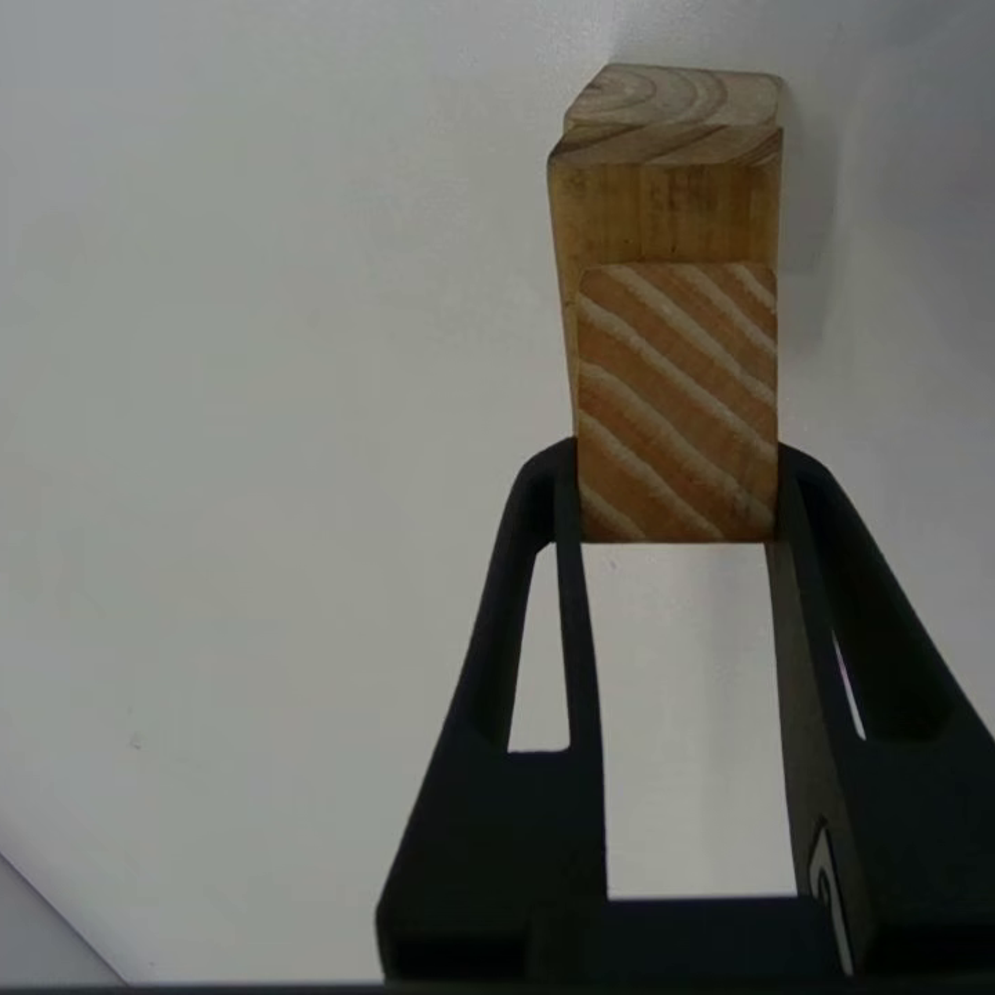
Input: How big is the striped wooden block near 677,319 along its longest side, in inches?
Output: 1.3
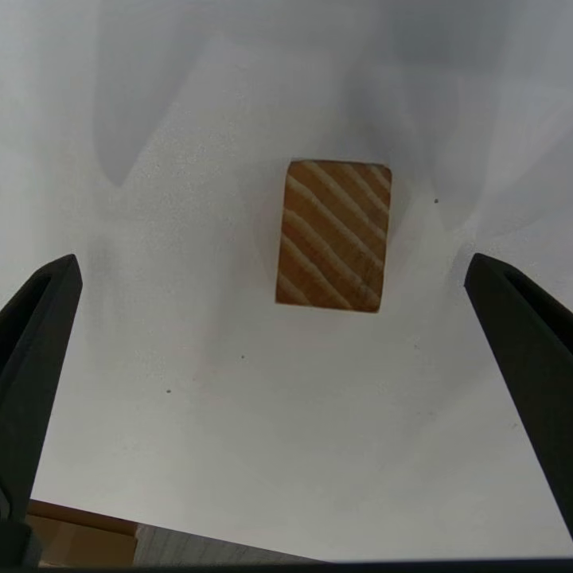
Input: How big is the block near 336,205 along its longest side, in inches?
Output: 1.4
